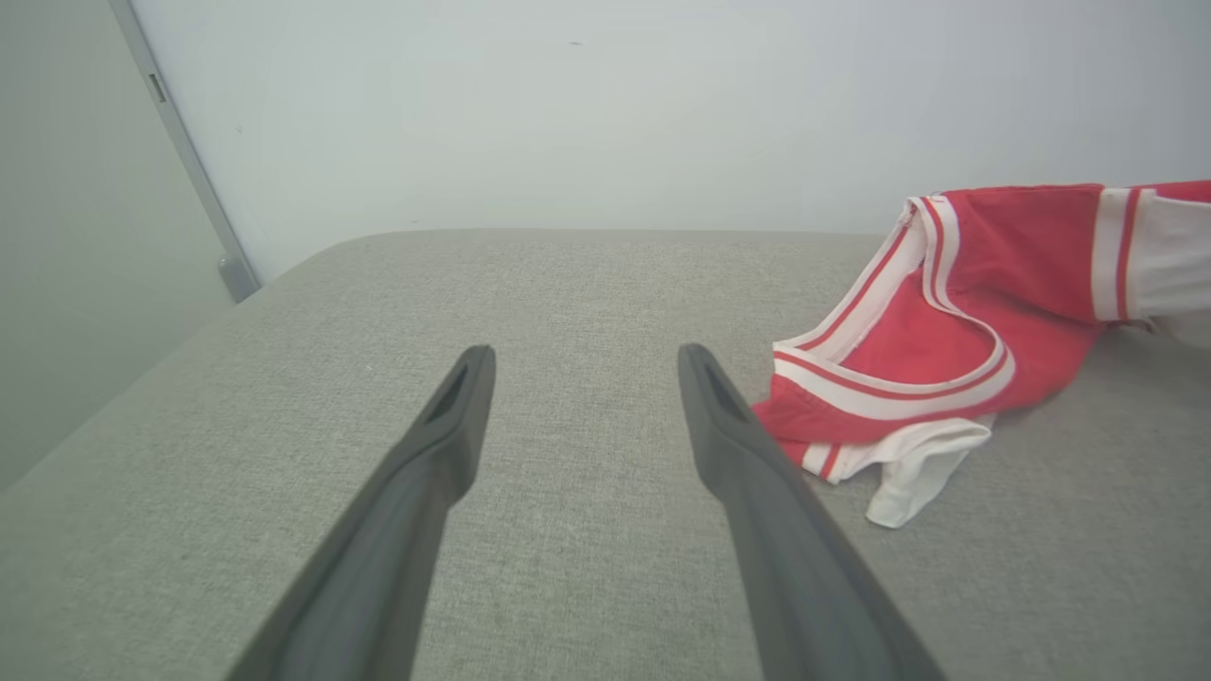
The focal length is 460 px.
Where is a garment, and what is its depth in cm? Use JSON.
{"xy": [956, 323], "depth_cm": 24.2}
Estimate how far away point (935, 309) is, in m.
0.25
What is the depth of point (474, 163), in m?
0.66
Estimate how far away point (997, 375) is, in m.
0.21
